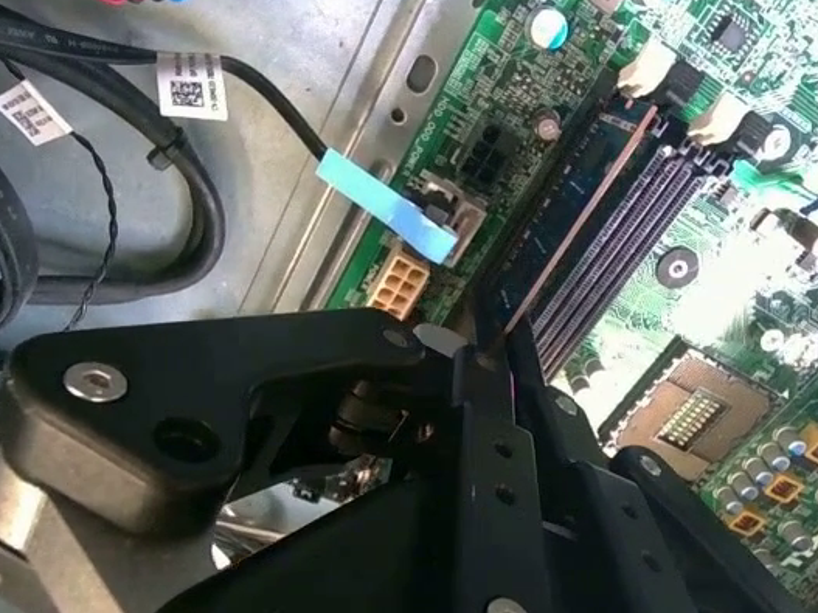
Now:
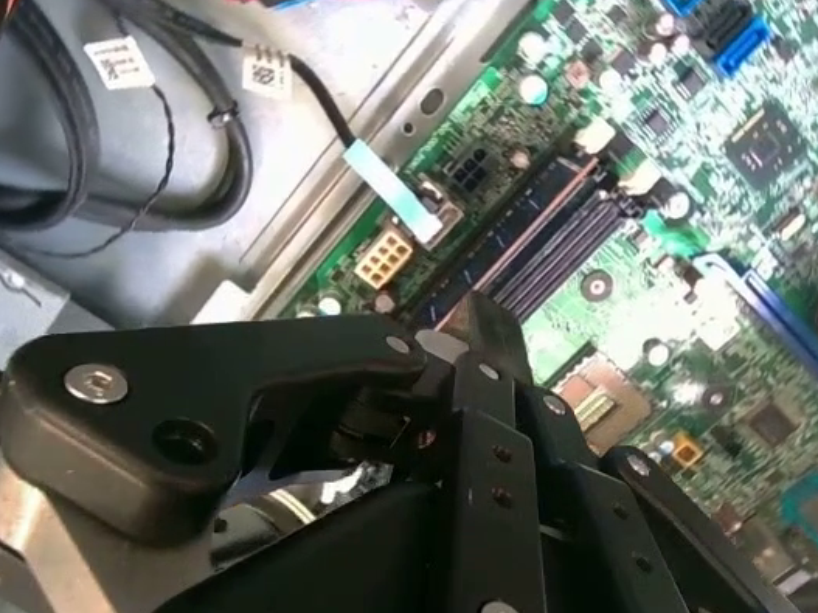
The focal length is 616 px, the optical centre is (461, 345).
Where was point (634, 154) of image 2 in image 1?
[704, 88]
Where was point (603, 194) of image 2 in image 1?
[668, 151]
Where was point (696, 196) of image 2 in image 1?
[799, 124]
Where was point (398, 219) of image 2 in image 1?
[402, 239]
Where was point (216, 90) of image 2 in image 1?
[148, 122]
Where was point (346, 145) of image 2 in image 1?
[318, 157]
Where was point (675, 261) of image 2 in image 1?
[780, 216]
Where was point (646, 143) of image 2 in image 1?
[718, 67]
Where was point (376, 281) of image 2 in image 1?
[396, 314]
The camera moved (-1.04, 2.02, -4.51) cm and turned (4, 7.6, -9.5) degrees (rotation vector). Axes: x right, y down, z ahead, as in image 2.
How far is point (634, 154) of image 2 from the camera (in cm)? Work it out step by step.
Match in image 1: (704, 88)
Lens distortion: small
Without the rotation = (704, 88) rotated by (-4, -7.6, 9.5) degrees = (642, 181)
Parallax in y = 181 − 154 = 27 px
Pixels from centre = 181 − 345 = -164 px
Depth = (focal length × move down − pixels from centre × move ahead) / parallax = (616 × 2.02 − (-164) × (-4.51)) / 27 = (1244.32 − 739.64) / 27 = 504.68 / 27 = 18.7 cm
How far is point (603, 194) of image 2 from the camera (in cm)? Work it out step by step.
Match in image 1: (668, 151)
Lens distortion: small
Without the rotation = (668, 151) rotated by (-4, -7.6, 9.5) degrees = (602, 231)
Parallax in y = 231 − 194 = 37 px
Pixels from centre = 231 − 345 = -114 px
Depth = (focal length × move down − pixels from centre × move ahead) / parallax = (616 × 2.02 − (-114) × (-4.51)) / 37 = (1244.32 − 514.14) / 37 = 730.18 / 37 = 19.7 cm
